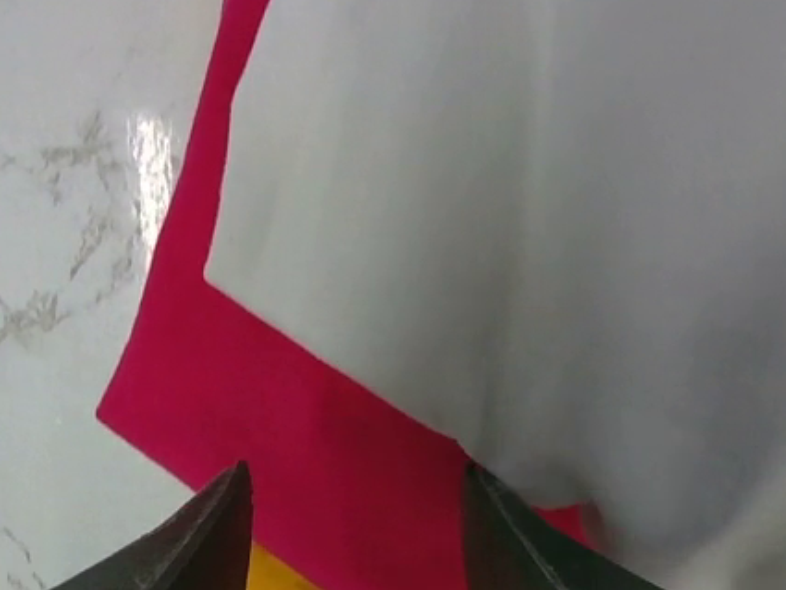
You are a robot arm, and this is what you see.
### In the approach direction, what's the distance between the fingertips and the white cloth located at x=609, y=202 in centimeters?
1.8 cm

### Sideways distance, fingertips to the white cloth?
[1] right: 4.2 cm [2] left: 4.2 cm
[1]

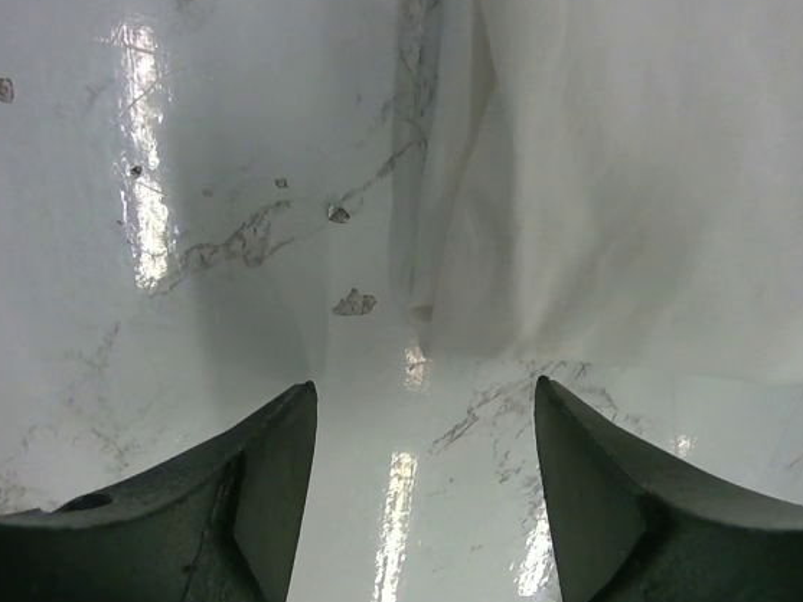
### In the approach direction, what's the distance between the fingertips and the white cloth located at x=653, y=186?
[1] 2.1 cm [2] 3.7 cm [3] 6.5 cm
[2]

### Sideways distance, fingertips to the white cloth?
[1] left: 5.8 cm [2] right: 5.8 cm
[2]

